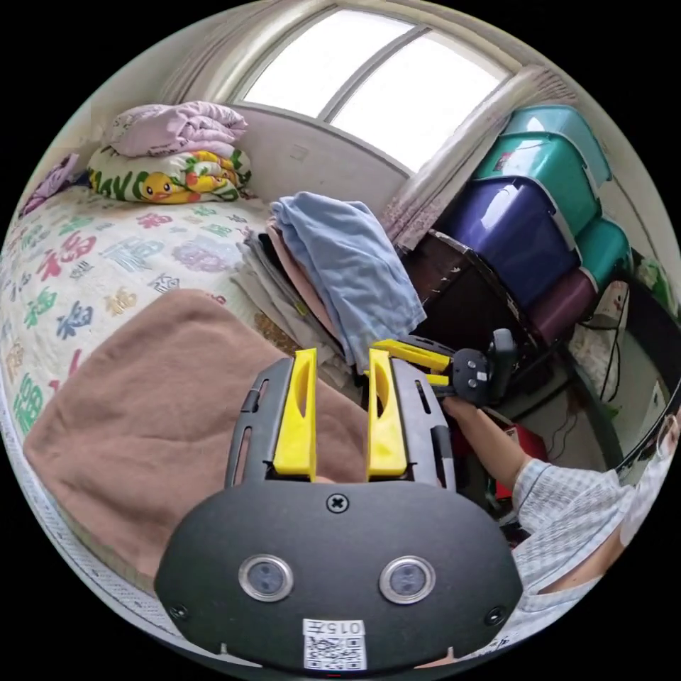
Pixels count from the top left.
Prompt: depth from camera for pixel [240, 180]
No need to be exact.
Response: 0.80 m.

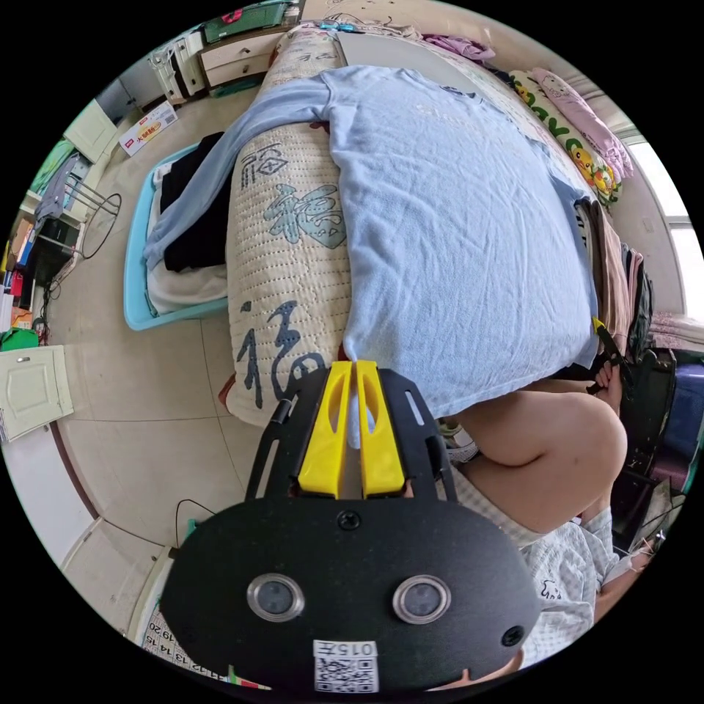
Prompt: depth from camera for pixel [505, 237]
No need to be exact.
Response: 0.20 m.

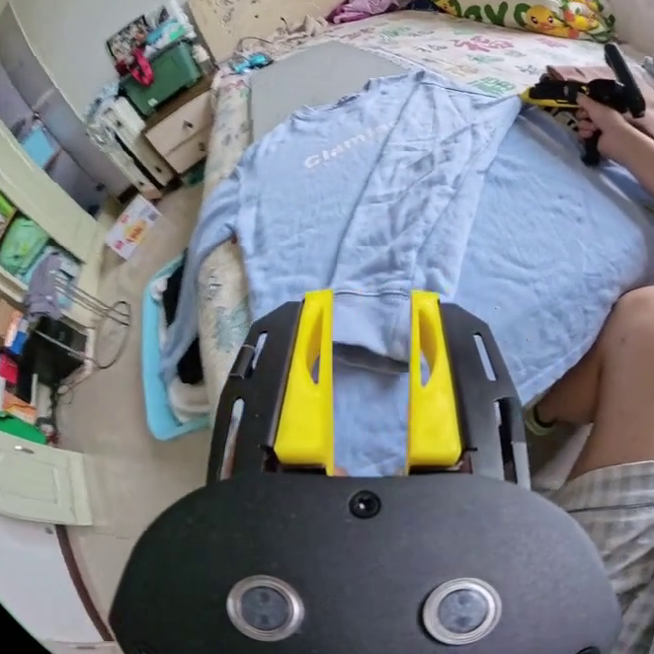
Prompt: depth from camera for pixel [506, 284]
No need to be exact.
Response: 0.25 m.

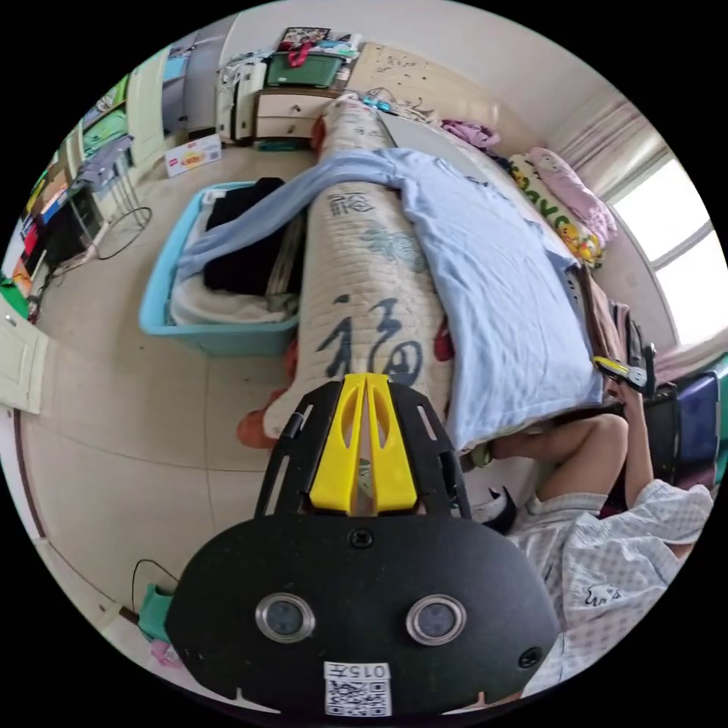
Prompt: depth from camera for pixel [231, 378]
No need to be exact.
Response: 0.58 m.

